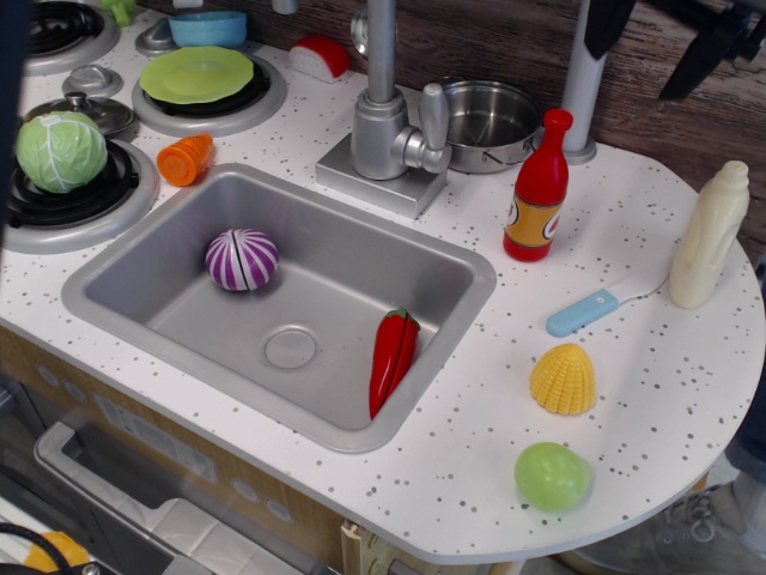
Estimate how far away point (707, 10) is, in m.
0.363
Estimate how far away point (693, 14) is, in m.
0.363
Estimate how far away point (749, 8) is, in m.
0.341
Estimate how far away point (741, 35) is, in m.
0.355
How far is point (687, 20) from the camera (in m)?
0.367
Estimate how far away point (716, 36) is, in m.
0.353
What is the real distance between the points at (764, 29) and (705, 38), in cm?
2.6
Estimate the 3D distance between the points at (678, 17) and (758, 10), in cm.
4.0
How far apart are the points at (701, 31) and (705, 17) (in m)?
0.010
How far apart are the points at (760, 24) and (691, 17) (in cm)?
3.3
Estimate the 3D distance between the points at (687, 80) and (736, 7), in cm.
4.0
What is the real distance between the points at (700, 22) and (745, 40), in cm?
2.3
